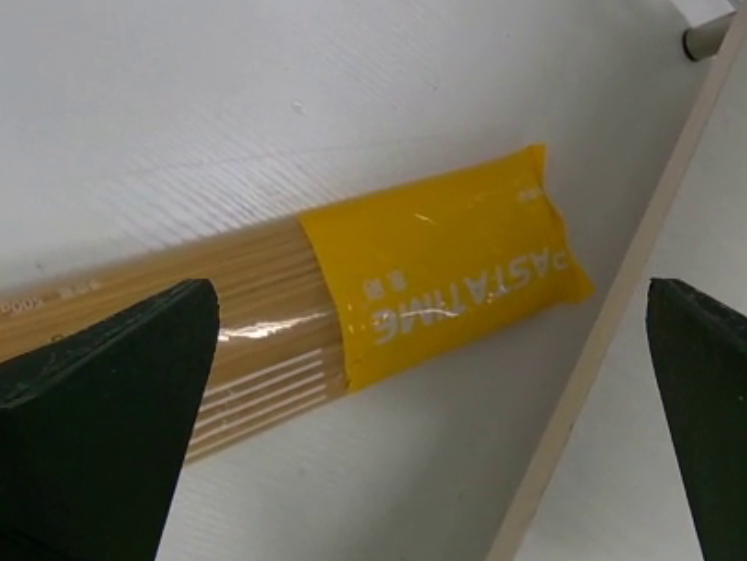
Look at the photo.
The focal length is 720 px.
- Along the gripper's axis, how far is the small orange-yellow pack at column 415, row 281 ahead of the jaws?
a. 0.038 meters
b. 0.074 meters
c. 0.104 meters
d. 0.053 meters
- c. 0.104 meters
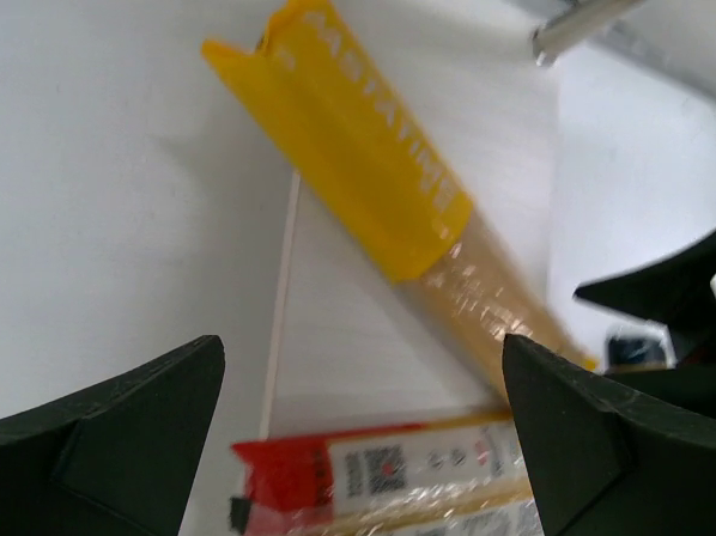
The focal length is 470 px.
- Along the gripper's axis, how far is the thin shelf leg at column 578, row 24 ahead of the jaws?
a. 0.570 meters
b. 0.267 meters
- b. 0.267 meters
